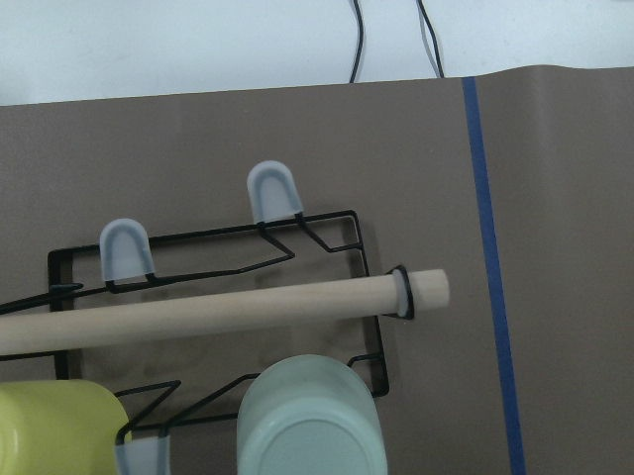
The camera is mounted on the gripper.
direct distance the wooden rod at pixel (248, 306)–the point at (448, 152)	24.8 centimetres
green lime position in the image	not in frame
